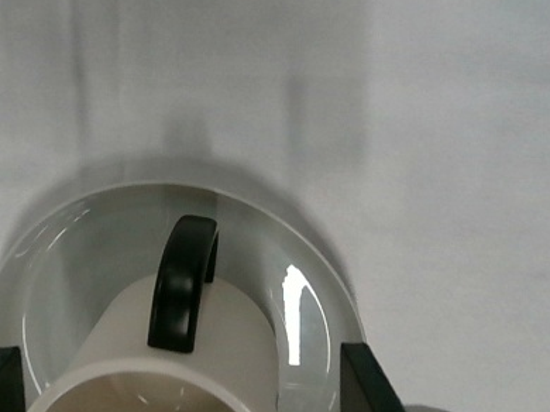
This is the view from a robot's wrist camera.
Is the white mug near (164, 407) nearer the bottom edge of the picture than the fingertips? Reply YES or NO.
YES.
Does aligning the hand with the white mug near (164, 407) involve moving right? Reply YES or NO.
NO
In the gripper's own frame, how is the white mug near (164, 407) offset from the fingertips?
1 in left / 3 in down / 4 in forward.
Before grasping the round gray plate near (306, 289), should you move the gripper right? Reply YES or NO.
YES
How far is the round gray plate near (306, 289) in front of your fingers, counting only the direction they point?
Approx. 3 in.
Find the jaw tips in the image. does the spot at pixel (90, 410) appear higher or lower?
Lower.
